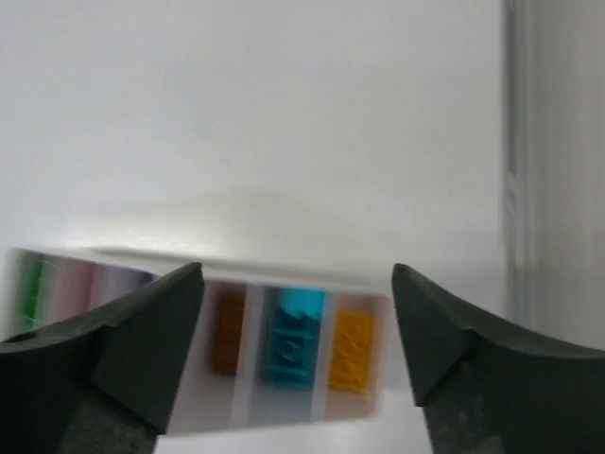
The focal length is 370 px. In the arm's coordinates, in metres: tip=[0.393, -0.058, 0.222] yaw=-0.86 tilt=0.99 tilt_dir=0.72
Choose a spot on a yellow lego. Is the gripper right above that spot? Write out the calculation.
Yellow lego: at (352, 344)
Spot straight below the gripper: (307, 270)
Offset right in the picture ≈ 0.041 m
Offset up in the picture ≈ -0.067 m
Picture right, in the arm's axes = (cos(yaw), sin(yaw)) = (cos(-0.86), sin(-0.86)) = (0.652, -0.758)
Picture up, in the arm's axes = (-sin(yaw), cos(yaw)) = (0.758, 0.652)
Move = offset right × picture right + offset up × picture up = 0.041 × (0.652, -0.758) + (-0.067) × (0.758, 0.652) = (-0.024, -0.075) m
Goal = tip + move = (0.393, -0.058) + (-0.024, -0.075) = (0.369, -0.133) m
Distance to move = √((-0.024)² + (-0.075)²) = 0.079 m
Lined up (within 0.02 m)? 0.079 ≥ 0.02, so no
